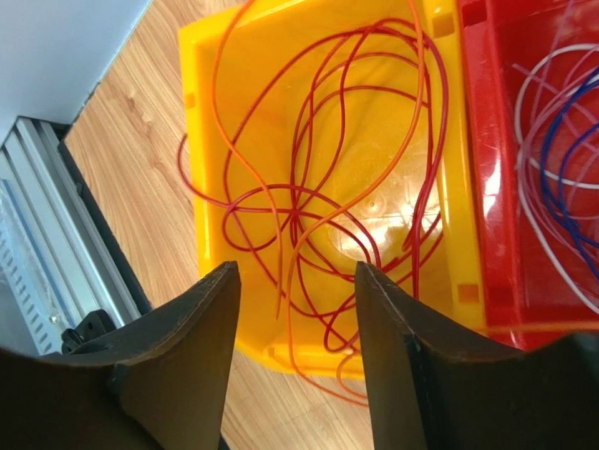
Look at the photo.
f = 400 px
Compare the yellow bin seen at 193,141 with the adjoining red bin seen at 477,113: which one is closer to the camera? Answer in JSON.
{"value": "adjoining red bin"}
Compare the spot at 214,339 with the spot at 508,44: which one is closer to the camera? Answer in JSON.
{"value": "spot at 214,339"}
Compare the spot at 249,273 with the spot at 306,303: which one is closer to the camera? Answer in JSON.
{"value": "spot at 249,273"}
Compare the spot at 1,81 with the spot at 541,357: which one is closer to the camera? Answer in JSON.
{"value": "spot at 541,357"}
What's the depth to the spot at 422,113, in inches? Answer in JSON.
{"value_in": 8.2}
